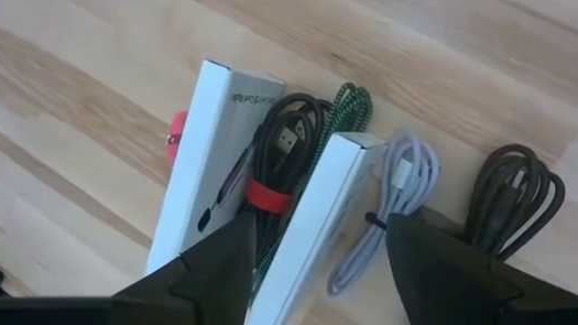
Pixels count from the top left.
The distance between the lens and pixel column 383, row 138 is 0.225 m.
distance from pixel column 465, row 302 to pixel column 431, row 134 is roughly 0.164 m
The range from the camera to pixel column 151, row 129 is 0.273 m.
